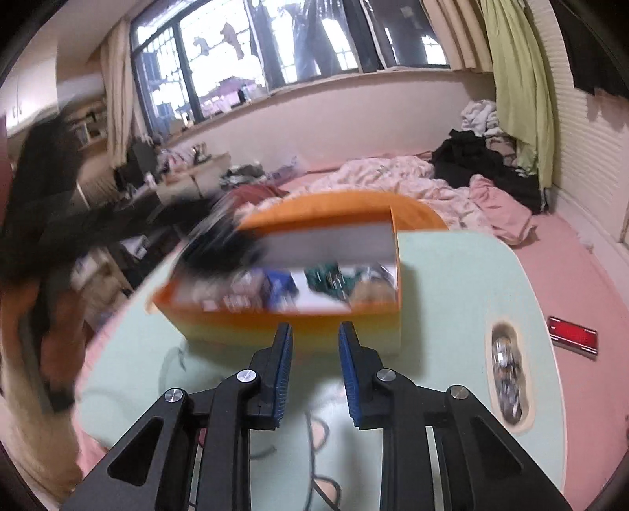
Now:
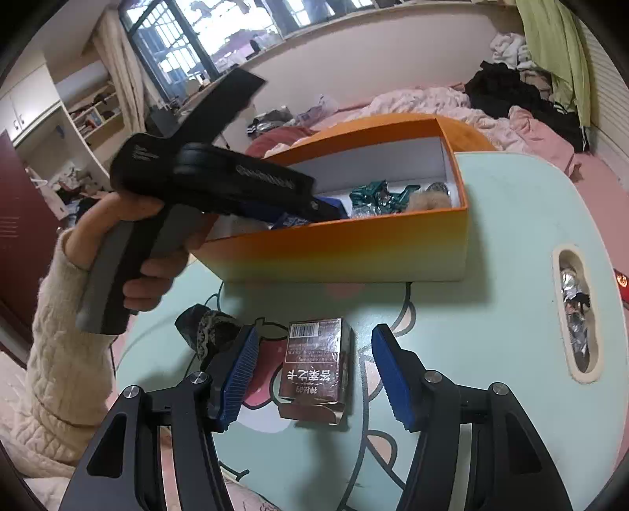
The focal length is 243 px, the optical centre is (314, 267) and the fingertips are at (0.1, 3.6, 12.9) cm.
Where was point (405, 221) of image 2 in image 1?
[346, 314]
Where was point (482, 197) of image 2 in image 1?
[426, 275]
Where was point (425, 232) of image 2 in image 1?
[364, 317]
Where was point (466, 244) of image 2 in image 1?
[400, 326]
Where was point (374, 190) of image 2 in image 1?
[326, 271]
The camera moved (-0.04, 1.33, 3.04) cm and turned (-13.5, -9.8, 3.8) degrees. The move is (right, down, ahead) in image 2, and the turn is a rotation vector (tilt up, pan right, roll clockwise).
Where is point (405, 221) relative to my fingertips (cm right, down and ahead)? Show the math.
Same point in image 1: (346, 314)
Lens distortion: too large to triangulate
Estimated depth ≈ 11.6 cm
Right of the camera ≈ 4.6 cm
Down from the camera ≈ -2.4 cm
From the fingertips = (right, down, depth) - fingertips = (4.6, -2.4, 11.6) - (0.1, 3.6, 12.9) = (4.5, -6.0, -1.3) cm
If I closed now, would that point be between the fingertips? no
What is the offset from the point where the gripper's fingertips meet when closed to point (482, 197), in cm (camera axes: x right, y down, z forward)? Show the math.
Same point in image 1: (426, 275)
Lens distortion: too large to triangulate
Estimated depth ≈ 17.8 cm
Right of the camera ≈ 15.5 cm
Down from the camera ≈ -6.5 cm
From the fingertips = (right, down, depth) - fingertips = (15.5, -6.5, 17.8) - (0.1, 3.6, 12.9) = (15.4, -10.1, 4.9) cm
If I closed now, would that point be between the fingertips? no
